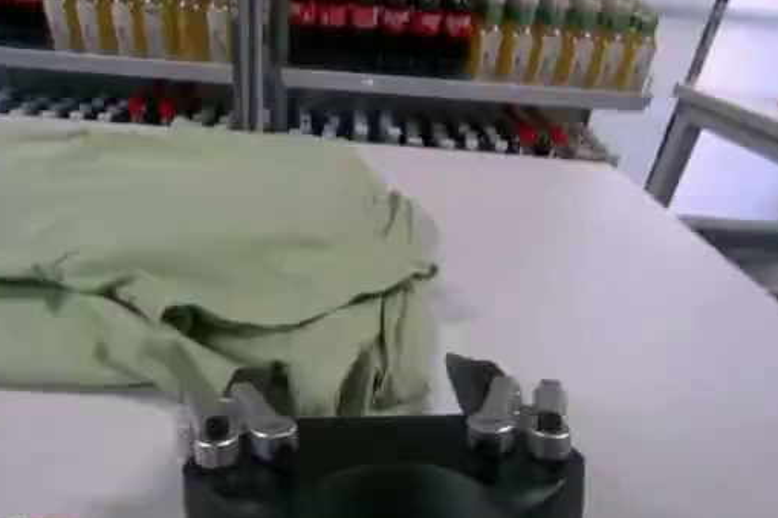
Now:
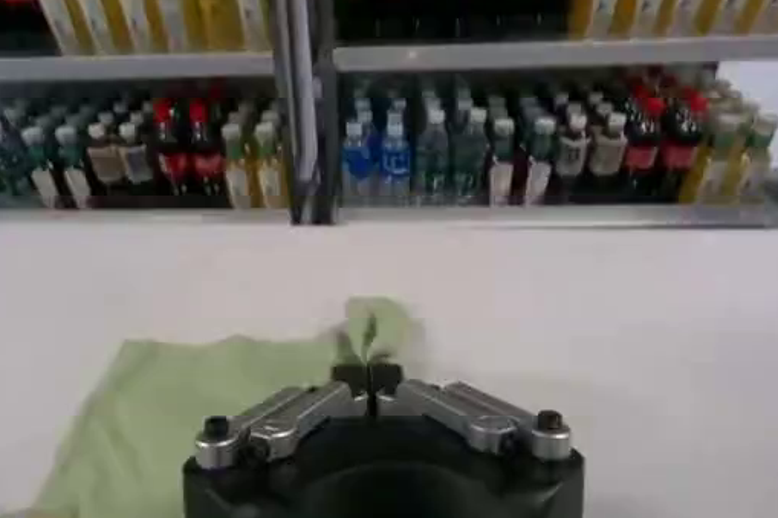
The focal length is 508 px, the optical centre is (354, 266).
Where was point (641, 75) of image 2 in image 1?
[521, 113]
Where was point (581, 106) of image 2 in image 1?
[478, 134]
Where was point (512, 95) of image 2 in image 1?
[426, 121]
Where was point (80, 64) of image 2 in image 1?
[69, 59]
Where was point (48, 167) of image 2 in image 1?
hidden
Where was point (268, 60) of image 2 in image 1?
[229, 71]
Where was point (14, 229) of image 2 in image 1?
[54, 122]
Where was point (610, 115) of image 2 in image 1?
[497, 142]
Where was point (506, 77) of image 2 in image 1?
[421, 107]
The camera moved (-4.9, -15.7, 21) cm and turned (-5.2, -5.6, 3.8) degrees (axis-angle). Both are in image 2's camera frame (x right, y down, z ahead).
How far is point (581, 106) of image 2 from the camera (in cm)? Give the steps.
In image 1: (478, 134)
Lens distortion: small
Without the rotation = (478, 134) rotated by (5.2, 5.6, -3.8) degrees = (525, 69)
Parallax in x = 525 - 581 = -56 px
Pixels from centre = 525 - 354 = 171 px
Depth = (focal length * move right - pixels from centre * move ahead) / parallax = (508 * (-4.9) - 171 * 21) / (-56) = (-2489.2 - 3591) / (-56) = -6080.2 / (-56) = 108.6 cm
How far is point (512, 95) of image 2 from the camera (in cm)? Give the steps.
In image 1: (426, 121)
Lens distortion: small
Without the rotation = (426, 121) rotated by (5.2, 5.6, -3.8) degrees = (469, 60)
Parallax in x = 469 - 512 = -43 px
Pixels from centre = 469 - 354 = 115 px
Depth = (focal length * move right - pixels from centre * move ahead) / parallax = (508 * (-4.9) - 115 * 21) / (-43) = (-2489.2 - 2415) / (-43) = -4904.2 / (-43) = 114.1 cm
